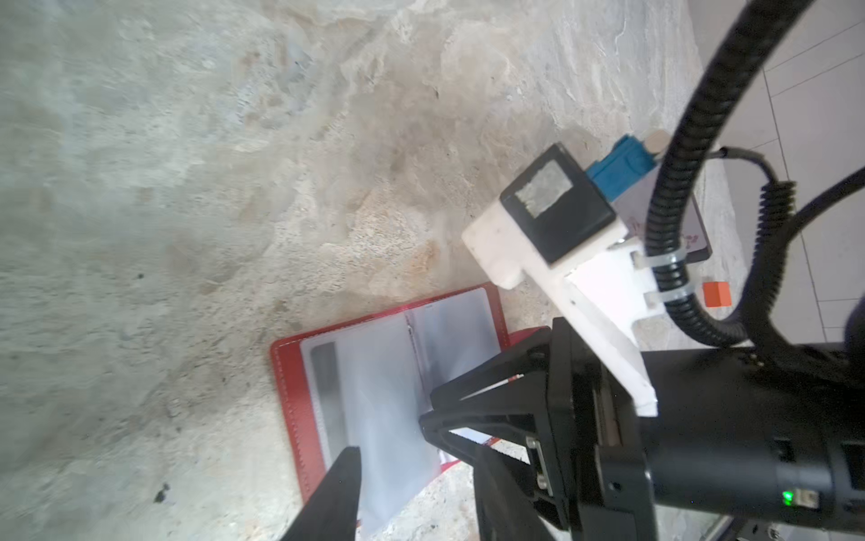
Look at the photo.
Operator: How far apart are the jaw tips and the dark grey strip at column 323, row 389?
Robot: 92 millimetres
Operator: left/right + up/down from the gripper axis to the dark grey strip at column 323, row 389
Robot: 51 millimetres left, 36 millimetres down
